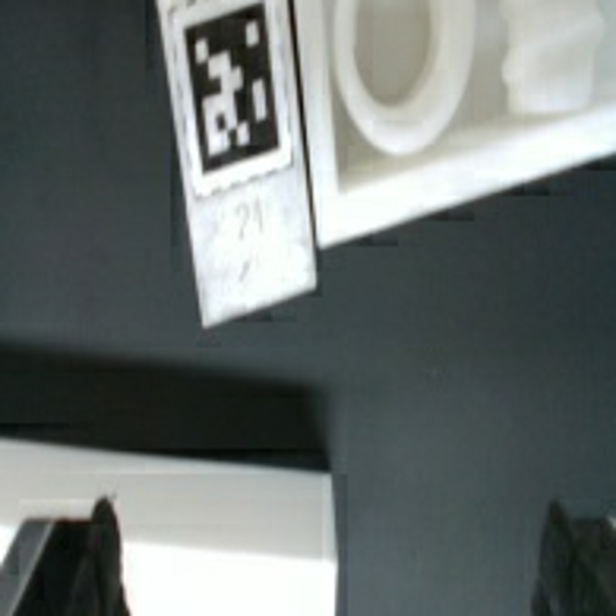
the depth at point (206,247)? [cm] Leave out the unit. 12.7
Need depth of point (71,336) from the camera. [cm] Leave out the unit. 16.1
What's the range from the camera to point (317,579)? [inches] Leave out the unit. 5.6
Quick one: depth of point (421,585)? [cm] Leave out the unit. 17.4
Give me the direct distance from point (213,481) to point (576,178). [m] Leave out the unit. 0.124
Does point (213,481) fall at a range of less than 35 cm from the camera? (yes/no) Yes
